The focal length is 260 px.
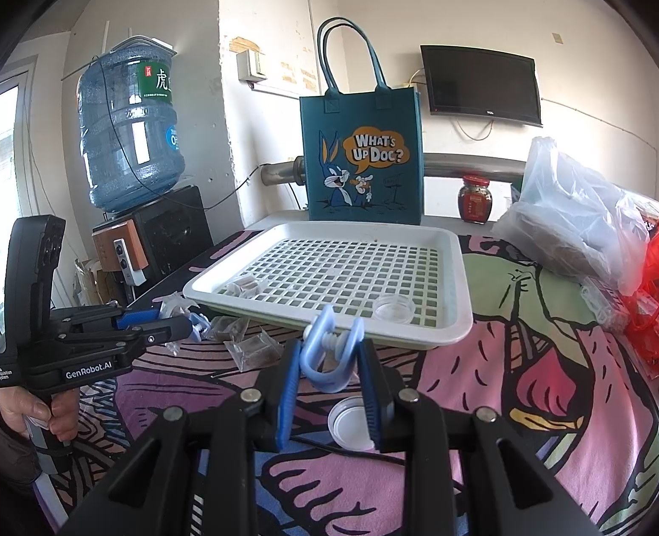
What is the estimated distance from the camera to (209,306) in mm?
257

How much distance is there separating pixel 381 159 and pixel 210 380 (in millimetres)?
491

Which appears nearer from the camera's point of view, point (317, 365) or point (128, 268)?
point (317, 365)

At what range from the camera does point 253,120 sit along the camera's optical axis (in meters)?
0.606

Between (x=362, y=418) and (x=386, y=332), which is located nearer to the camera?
(x=362, y=418)

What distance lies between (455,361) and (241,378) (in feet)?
0.603

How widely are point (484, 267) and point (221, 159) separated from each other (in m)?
0.605

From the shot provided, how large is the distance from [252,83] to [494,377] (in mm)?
787

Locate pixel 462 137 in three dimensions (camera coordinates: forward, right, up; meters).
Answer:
(1.289, 0.805, 0.798)

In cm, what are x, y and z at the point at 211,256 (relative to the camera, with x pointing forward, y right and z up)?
(46.1, -22.5, 2.4)

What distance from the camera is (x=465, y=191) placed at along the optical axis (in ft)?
1.628

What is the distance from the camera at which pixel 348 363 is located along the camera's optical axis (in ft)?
0.353

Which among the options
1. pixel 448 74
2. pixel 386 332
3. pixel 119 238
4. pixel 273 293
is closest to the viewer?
pixel 386 332

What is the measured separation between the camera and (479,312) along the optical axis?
9.57 inches

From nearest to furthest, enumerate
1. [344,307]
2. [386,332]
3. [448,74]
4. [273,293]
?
[386,332] < [344,307] < [273,293] < [448,74]

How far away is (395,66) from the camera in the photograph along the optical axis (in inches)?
47.15

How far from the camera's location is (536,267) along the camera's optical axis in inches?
11.86

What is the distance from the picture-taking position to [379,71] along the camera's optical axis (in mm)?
409

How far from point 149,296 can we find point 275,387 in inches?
14.80

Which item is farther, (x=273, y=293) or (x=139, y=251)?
(x=139, y=251)

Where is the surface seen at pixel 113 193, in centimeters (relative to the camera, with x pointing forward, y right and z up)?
(37.3, -43.5, 15.6)

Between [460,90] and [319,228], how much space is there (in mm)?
1396

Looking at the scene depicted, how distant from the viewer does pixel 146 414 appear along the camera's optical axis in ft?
0.516
